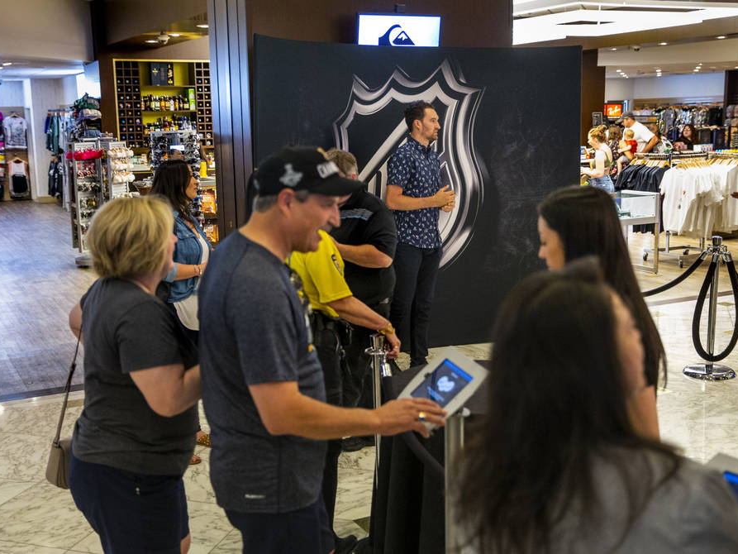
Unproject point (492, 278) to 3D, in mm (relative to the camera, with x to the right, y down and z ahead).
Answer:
(903, 9, 5870)

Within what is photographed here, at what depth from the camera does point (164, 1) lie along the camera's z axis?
10.00 metres

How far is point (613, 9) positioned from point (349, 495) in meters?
9.11

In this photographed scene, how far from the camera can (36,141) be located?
1917cm

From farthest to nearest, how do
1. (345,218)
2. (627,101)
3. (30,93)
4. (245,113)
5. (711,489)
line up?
(627,101) → (30,93) → (245,113) → (345,218) → (711,489)

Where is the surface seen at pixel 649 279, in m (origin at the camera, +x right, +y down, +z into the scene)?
(2.93, 0.03, 8.42)

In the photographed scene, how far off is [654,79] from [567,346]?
27099 millimetres

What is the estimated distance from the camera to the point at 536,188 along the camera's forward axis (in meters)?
5.88

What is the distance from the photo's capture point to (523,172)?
5837 millimetres

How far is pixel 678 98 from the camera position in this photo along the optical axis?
24.9 metres

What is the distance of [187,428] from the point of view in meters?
2.02

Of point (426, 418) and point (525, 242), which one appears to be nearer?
point (426, 418)

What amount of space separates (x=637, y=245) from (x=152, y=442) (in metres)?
9.69

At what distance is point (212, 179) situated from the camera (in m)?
8.69

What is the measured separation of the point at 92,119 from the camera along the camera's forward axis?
10457 millimetres

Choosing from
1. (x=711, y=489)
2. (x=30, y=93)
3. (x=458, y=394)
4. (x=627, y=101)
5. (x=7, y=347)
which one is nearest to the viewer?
(x=711, y=489)

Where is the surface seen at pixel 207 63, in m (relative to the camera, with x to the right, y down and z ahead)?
(-2.59, -3.41, 12.83)

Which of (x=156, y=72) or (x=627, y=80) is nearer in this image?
(x=156, y=72)

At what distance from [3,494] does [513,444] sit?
3.36 metres

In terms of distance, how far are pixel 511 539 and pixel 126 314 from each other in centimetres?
109

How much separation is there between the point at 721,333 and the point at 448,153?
259 cm

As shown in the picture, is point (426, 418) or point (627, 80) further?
point (627, 80)

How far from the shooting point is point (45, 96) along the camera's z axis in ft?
63.0
